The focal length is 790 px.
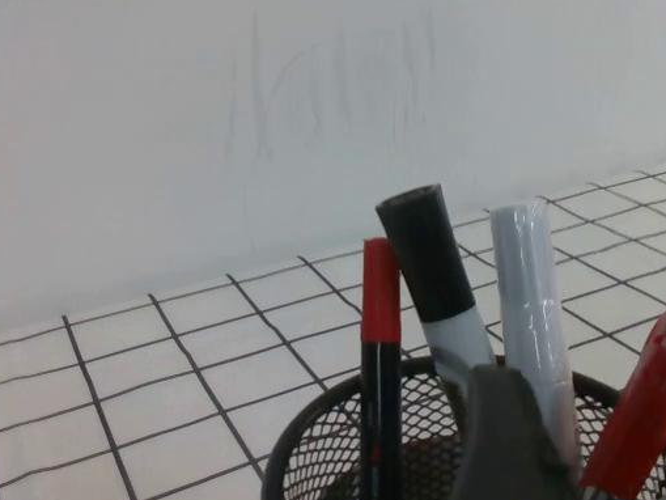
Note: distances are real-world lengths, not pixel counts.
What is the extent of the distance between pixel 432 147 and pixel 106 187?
21.7 centimetres

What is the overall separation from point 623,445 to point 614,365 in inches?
8.84

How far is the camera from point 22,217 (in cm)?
44.0

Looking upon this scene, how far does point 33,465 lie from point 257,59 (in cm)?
24.9

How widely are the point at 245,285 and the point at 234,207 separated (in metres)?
0.049

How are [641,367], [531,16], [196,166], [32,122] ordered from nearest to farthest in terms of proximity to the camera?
[641,367], [32,122], [196,166], [531,16]

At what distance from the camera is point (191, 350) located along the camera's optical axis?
429mm

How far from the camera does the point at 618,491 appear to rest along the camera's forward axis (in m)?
0.170

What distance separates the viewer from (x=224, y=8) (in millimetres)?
443

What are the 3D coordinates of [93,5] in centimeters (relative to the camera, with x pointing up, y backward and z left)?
(12.5, -41.3, 12.2)

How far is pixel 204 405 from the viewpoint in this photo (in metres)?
0.380

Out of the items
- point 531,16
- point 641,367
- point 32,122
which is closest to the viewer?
point 641,367

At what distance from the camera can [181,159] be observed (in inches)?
18.36

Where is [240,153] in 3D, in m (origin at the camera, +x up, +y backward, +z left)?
(0.058, -0.481, 0.056)

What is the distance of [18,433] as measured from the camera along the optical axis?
0.371 m

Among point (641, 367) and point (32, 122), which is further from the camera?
point (32, 122)

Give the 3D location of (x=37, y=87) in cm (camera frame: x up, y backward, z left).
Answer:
(8.4, -41.7, 15.2)

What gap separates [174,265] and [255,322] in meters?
0.074

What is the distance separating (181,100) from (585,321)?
0.835ft

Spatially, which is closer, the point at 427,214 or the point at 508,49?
the point at 427,214

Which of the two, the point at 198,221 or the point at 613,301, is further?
the point at 198,221

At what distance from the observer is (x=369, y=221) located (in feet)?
1.780

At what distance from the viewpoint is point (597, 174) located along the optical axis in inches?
24.25
